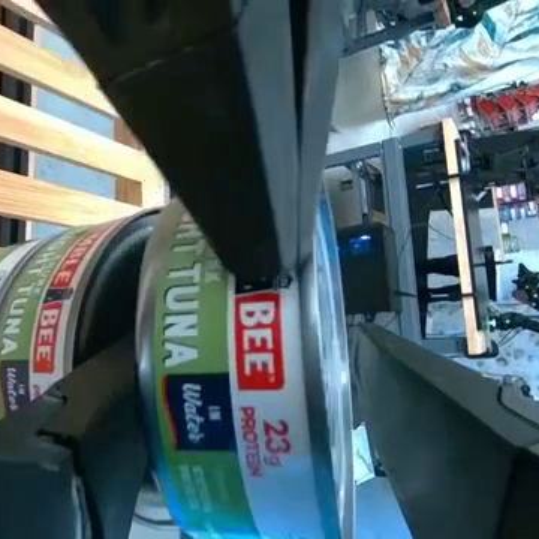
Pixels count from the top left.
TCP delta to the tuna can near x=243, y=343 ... Left: 0.4 cm, up: 1.6 cm, back: 2.6 cm.
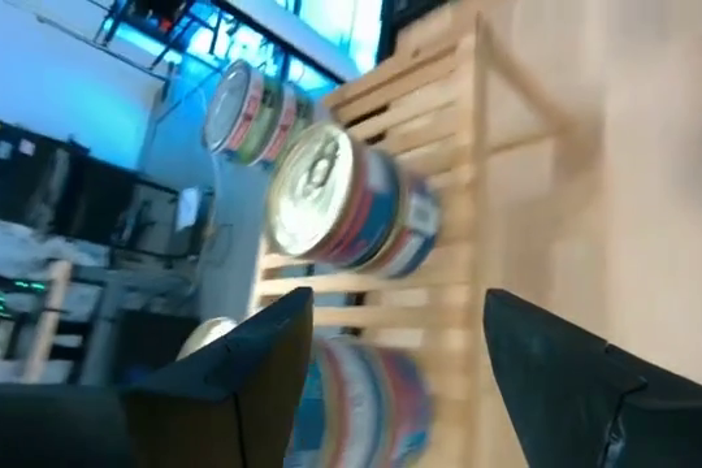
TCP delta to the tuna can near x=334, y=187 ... Left: 2.4 cm, up: 0.2 cm, forward: 13.1 cm.
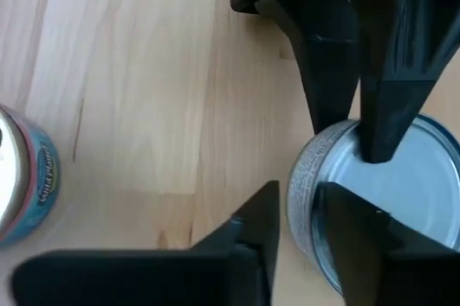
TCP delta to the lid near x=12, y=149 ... Left: 11.5 cm, up: 1.7 cm, forward: 0.9 cm.
